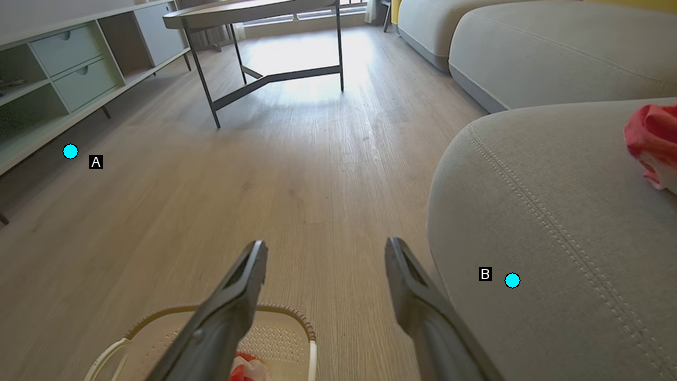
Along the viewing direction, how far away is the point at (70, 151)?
About 139.8 cm

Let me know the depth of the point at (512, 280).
About 30.1 cm

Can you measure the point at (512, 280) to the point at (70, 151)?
About 189.5 cm

